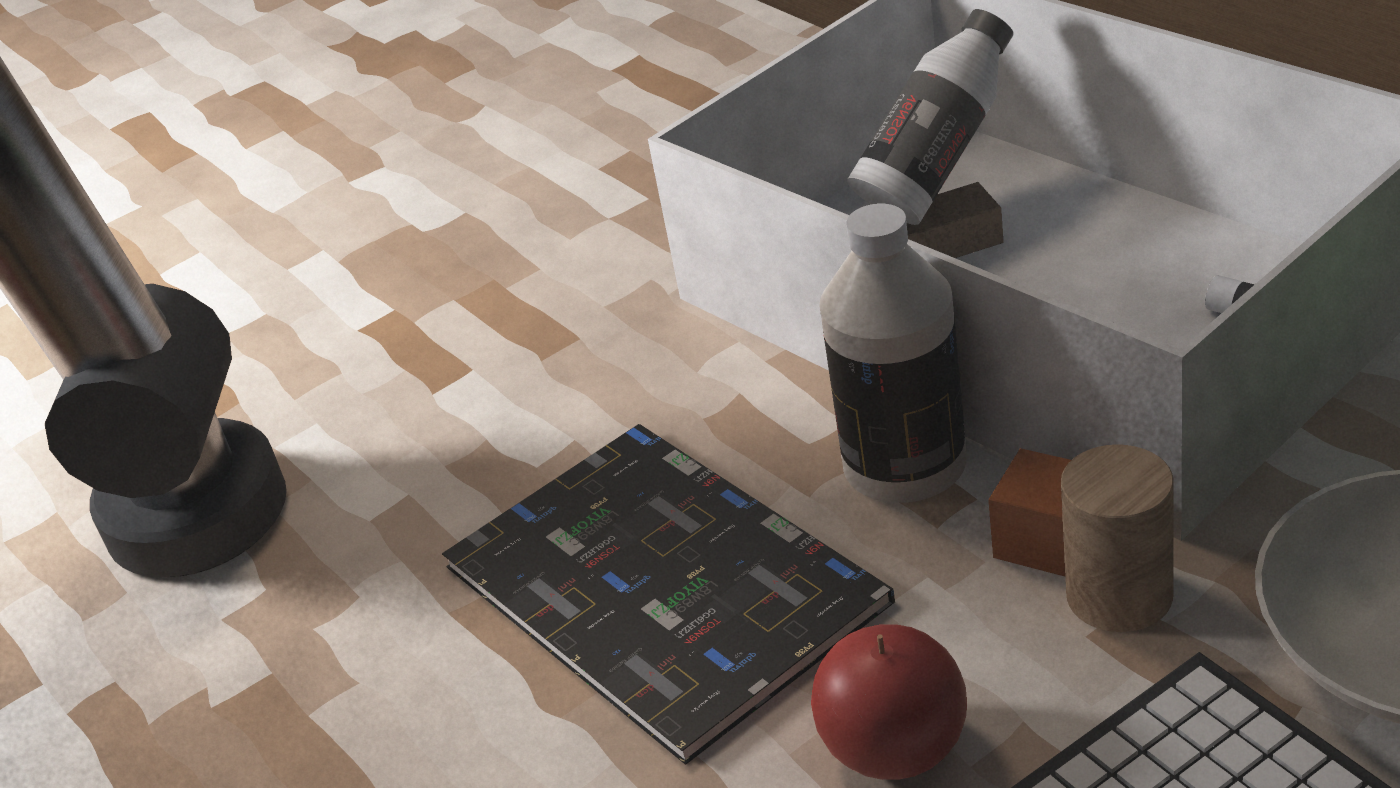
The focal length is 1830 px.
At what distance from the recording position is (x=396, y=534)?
104.1 cm

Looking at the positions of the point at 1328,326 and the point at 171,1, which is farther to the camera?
the point at 171,1

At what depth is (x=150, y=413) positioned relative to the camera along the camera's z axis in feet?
3.20

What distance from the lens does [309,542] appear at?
104.8 centimetres

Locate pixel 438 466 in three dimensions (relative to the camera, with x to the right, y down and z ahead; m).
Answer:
(-0.155, 0.043, 1.084)

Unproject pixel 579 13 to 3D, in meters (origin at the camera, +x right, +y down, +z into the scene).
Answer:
(-0.101, -0.318, 1.526)

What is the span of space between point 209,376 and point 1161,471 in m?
0.52

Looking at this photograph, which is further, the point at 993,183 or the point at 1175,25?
the point at 1175,25

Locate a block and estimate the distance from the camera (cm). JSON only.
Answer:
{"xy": [1029, 513], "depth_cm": 91.6}

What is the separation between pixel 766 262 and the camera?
1.08 m

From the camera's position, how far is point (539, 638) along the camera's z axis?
0.95 m

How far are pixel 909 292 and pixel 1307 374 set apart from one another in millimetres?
226

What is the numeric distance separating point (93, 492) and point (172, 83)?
1.930ft

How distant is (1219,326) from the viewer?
0.88 m

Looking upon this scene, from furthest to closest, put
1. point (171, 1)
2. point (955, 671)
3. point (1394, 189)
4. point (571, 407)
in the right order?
point (171, 1) → point (571, 407) → point (1394, 189) → point (955, 671)

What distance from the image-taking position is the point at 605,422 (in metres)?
1.09

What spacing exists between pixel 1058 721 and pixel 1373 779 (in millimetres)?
142

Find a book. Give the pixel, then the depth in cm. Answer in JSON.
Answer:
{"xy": [667, 588], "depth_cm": 95.6}

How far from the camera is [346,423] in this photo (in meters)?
1.13
